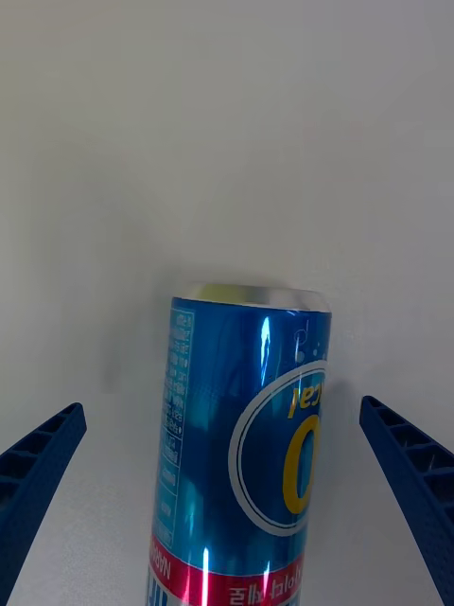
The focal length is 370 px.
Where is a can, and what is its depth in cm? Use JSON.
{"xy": [248, 445], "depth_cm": 10.2}
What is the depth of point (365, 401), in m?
0.132
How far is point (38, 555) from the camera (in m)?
0.151
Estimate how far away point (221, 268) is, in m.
0.148
